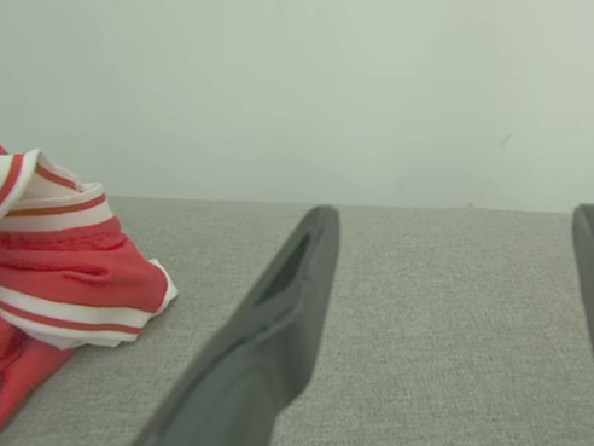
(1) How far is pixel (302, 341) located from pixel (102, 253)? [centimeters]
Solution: 22.6
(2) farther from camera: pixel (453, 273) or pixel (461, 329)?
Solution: pixel (453, 273)
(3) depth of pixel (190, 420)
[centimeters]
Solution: 7.3
